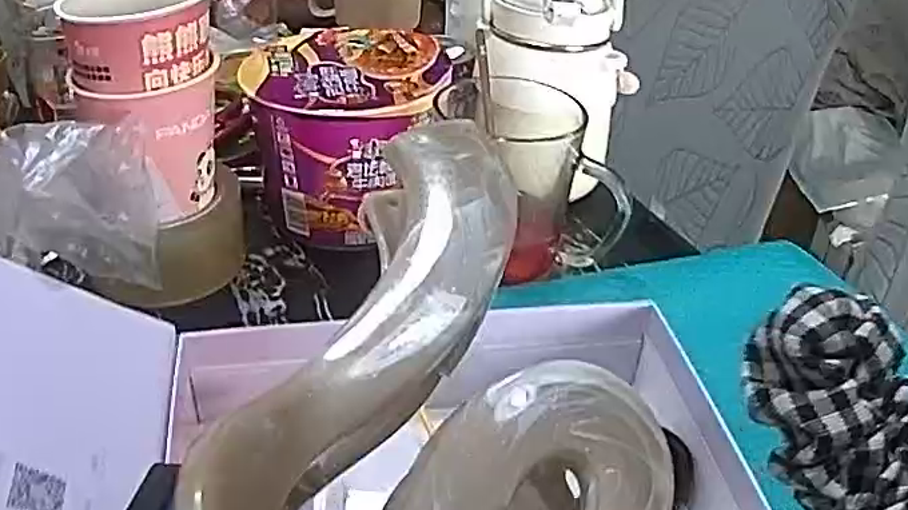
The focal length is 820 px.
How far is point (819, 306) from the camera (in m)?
0.122
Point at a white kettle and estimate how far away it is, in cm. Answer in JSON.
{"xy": [549, 28], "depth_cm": 49.5}
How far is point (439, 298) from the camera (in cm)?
10.8
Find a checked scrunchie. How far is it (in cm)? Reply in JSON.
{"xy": [891, 493], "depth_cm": 11.3}
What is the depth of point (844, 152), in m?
1.606
